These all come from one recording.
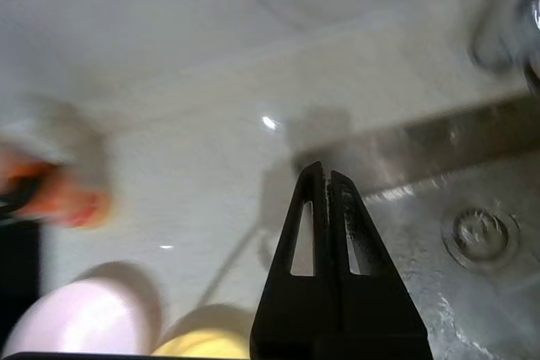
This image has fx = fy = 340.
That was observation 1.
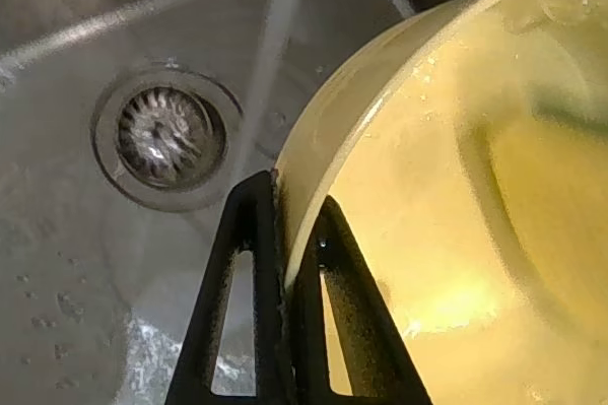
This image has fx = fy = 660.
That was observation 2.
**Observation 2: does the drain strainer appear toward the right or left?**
left

